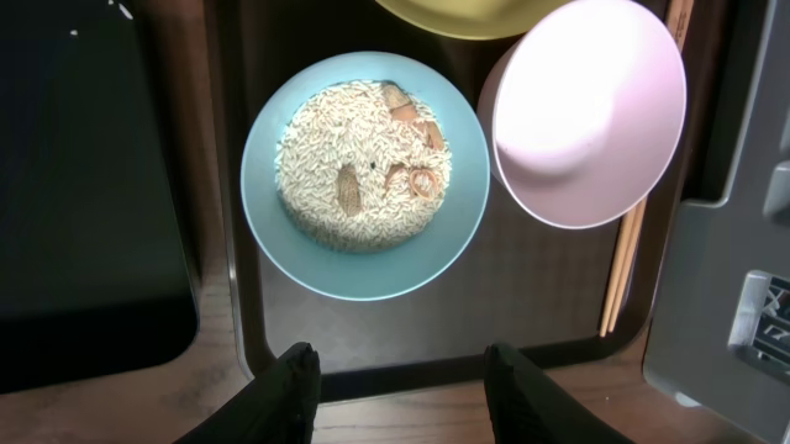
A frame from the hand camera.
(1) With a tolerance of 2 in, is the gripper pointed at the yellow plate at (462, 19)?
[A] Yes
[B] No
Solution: B
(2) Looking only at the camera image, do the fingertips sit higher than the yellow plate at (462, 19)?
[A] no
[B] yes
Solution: A
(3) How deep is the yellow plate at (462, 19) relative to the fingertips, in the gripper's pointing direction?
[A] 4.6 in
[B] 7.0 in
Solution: B
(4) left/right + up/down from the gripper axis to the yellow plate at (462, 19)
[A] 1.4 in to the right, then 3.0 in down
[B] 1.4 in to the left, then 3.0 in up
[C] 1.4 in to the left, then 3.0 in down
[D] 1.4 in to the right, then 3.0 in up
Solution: D
